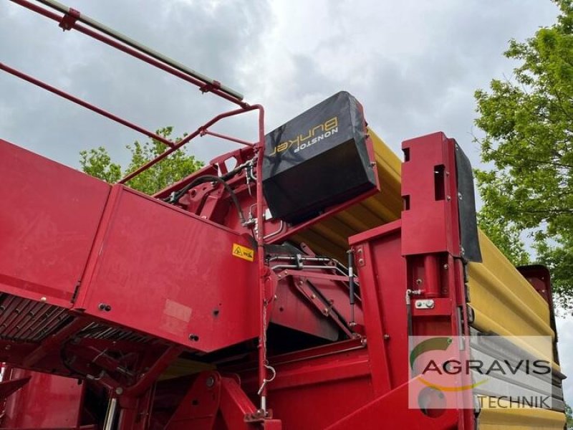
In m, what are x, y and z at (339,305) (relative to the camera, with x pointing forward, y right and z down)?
(4.13, 0.40, 0.69)

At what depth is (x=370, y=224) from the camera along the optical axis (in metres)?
4.29

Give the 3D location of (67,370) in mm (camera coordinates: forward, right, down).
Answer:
(3172, -1270, 900)

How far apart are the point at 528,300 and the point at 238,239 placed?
2218 mm

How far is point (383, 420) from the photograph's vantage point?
2586 mm

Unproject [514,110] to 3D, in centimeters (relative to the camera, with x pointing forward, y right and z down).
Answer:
(928, 388, -178)

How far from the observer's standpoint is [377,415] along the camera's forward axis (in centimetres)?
262

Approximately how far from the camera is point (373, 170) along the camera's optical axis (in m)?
3.29

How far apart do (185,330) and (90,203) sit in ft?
2.73

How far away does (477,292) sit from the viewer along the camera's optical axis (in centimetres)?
291

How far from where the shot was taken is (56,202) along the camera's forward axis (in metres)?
2.68

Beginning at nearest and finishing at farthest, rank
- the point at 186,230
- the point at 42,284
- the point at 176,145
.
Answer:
the point at 42,284 < the point at 186,230 < the point at 176,145

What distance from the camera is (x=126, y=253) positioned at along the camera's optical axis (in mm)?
2826

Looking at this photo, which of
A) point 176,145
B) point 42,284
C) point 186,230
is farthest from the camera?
point 176,145

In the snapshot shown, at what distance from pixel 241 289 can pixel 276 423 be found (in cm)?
81

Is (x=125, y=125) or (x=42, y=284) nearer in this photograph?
(x=42, y=284)

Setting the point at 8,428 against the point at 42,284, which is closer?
the point at 42,284

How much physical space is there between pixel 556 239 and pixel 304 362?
804 centimetres

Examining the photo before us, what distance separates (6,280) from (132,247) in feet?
2.02

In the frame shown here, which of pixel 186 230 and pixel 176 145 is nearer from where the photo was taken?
pixel 186 230

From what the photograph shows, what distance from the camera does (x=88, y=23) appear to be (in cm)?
294

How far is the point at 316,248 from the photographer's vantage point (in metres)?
4.49

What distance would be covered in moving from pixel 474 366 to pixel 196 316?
145cm
